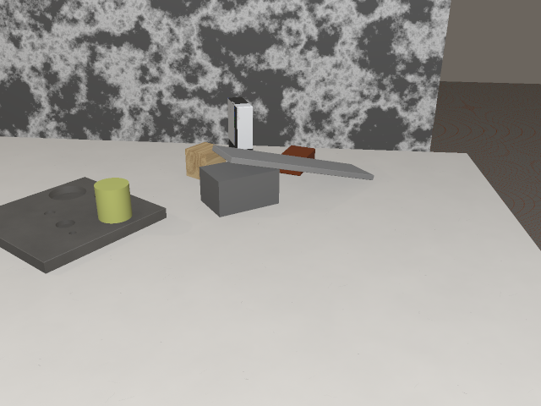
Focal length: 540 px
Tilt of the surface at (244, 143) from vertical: 0 deg
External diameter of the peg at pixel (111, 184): 4.0 centimeters
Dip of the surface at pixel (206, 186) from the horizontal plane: 90 deg
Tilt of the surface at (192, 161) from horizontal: 90 deg
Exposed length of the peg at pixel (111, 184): 4.2 centimeters
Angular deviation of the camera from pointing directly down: 65 deg
